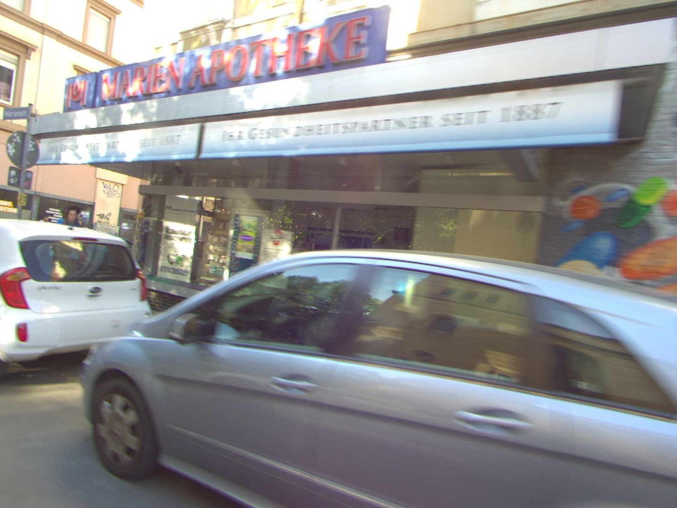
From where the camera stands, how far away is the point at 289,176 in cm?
700

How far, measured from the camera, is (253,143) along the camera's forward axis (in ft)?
16.3

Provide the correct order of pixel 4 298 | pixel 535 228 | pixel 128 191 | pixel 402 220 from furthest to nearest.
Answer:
pixel 128 191, pixel 402 220, pixel 535 228, pixel 4 298

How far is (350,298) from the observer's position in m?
1.96

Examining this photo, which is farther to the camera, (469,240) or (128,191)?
(128,191)

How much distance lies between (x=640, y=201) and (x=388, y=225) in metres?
7.20

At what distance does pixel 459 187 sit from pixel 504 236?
92 centimetres

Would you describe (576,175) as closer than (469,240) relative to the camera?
Yes

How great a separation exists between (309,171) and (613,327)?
6.71 meters

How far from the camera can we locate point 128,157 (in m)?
6.31

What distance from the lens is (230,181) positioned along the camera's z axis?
33.4 feet

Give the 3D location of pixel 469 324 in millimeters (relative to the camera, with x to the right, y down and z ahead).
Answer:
(964, 502, 3056)

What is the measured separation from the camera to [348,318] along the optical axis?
3636 millimetres

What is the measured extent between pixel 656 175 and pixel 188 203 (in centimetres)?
745

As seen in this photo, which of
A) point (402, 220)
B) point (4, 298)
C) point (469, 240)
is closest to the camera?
point (4, 298)

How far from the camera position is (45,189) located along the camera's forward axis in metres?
19.4

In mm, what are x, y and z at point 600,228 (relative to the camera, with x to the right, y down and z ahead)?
(2776, -256, 4399)

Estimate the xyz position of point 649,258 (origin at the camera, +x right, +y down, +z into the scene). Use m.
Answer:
(3.13, 0.04, 4.16)

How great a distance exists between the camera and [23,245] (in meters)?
3.93

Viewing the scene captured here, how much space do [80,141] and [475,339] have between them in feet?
23.4

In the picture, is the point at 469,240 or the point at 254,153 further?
the point at 469,240

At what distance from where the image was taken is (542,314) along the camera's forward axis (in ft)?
5.43

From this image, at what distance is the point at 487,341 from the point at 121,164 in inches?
231
